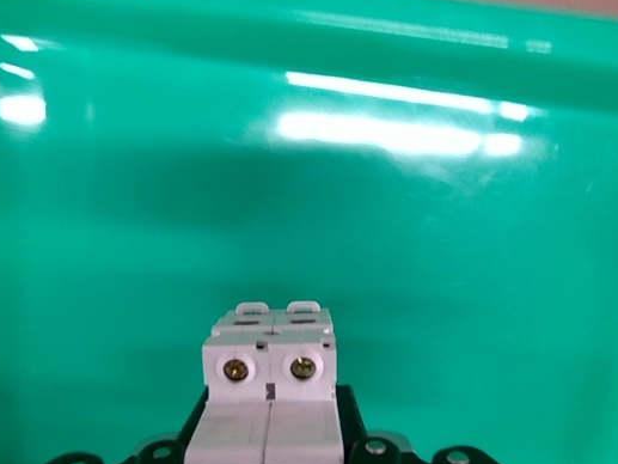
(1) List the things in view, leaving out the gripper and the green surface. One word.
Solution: Breaker
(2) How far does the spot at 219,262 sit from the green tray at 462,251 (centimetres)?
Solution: 9.9cm
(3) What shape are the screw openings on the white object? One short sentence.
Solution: The screw openings are round.
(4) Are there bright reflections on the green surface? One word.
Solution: Yes
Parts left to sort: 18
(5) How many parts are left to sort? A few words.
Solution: 18 parts left
